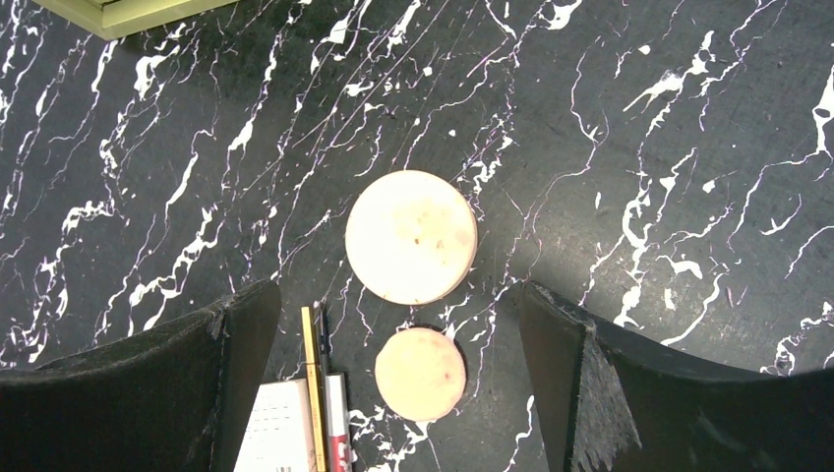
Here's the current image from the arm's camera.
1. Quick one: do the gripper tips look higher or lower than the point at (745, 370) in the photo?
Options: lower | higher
higher
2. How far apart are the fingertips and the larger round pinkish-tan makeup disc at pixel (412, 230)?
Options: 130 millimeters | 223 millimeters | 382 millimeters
130 millimeters
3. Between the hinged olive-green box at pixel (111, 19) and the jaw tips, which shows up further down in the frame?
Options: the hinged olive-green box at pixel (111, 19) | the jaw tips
the jaw tips
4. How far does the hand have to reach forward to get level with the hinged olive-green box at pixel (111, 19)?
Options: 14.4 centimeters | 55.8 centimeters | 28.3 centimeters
28.3 centimeters
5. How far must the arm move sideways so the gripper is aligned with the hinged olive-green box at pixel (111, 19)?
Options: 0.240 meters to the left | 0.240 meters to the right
0.240 meters to the left
